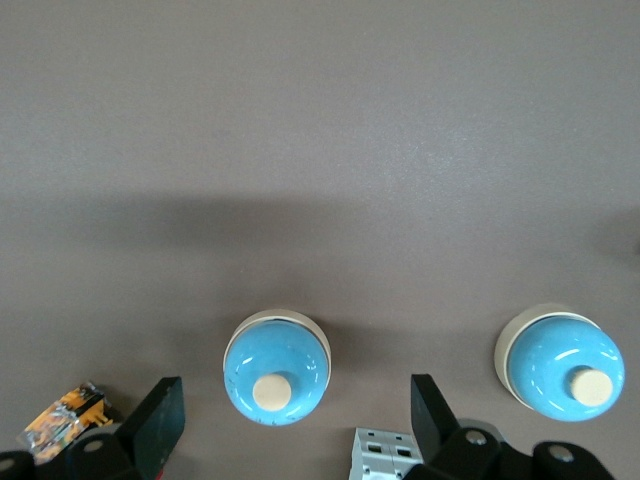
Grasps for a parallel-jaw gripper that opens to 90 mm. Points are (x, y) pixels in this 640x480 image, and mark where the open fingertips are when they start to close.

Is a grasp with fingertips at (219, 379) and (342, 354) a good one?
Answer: Yes

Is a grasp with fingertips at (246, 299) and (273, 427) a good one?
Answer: Yes

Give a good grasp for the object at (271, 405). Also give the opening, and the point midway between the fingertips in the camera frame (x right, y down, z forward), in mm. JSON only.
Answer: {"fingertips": [[208, 342], [345, 378]], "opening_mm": 83, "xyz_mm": [-26, 70, 227]}

